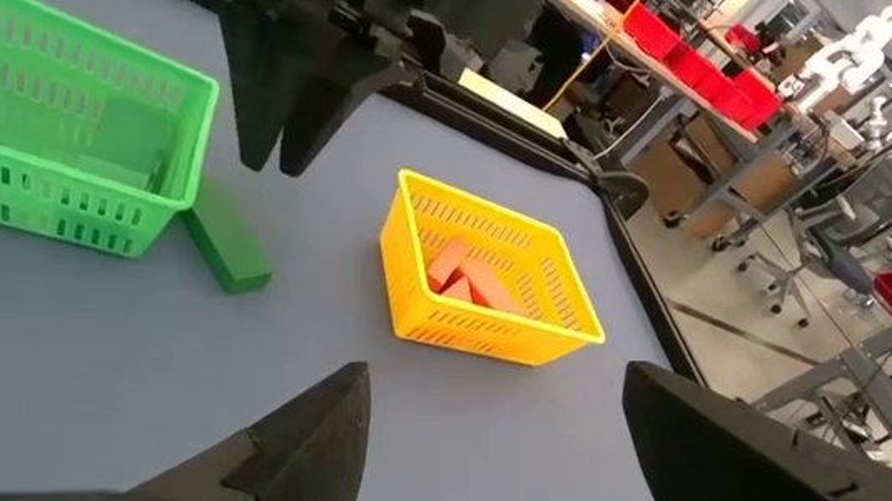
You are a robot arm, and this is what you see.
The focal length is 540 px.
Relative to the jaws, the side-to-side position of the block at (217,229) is 13 centimetres to the left.
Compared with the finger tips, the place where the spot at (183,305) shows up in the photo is higher.
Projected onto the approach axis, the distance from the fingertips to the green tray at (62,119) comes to 20 centimetres.
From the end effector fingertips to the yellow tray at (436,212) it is 29 centimetres.
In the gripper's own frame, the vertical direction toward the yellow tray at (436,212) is down.
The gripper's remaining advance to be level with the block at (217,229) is 19 centimetres.
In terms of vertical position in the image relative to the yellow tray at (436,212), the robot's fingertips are further down.
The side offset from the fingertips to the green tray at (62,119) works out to 21 centimetres to the left.
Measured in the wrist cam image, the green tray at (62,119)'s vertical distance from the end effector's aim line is 4 centimetres up.
